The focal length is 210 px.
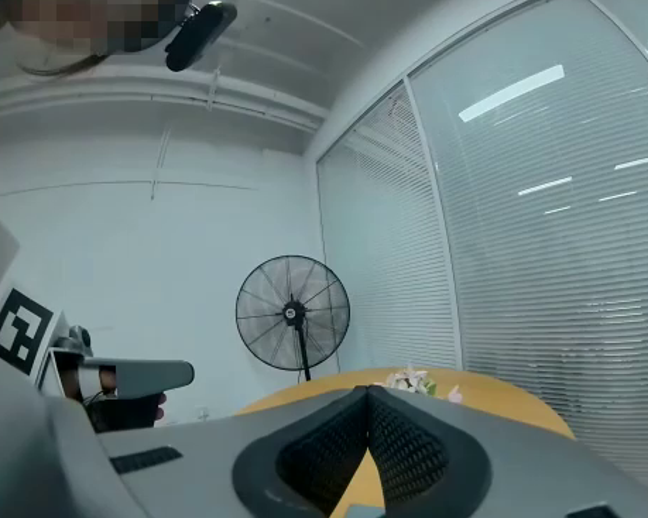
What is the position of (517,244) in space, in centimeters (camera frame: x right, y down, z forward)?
(71.9, -7.2, 60.3)

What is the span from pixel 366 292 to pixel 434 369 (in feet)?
2.192

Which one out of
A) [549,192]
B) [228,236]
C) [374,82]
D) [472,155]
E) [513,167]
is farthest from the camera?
[228,236]

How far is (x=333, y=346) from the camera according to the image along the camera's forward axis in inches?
56.04

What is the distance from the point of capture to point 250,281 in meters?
1.431

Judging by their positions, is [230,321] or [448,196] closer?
[448,196]

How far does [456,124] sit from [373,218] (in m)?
0.710

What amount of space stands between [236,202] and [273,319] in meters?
1.071

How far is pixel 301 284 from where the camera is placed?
1.499m

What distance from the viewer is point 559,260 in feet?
1.515

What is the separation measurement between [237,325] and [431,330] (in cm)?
115.1

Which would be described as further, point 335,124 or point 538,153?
point 335,124

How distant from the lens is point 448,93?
2.765 ft

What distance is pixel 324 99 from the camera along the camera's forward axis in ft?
6.375

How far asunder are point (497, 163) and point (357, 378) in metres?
1.112

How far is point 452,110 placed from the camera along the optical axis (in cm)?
83.2

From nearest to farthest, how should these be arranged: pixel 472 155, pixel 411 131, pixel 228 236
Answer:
1. pixel 472 155
2. pixel 411 131
3. pixel 228 236

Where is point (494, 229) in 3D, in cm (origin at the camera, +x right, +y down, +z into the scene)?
(67.3, -13.6, 68.4)

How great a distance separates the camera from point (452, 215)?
2.801ft

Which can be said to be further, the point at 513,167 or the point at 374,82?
the point at 374,82

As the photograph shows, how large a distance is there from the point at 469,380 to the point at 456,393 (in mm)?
395

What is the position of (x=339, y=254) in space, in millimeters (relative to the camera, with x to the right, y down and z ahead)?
(117, -34, 1637)

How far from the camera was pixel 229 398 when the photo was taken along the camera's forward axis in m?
1.430
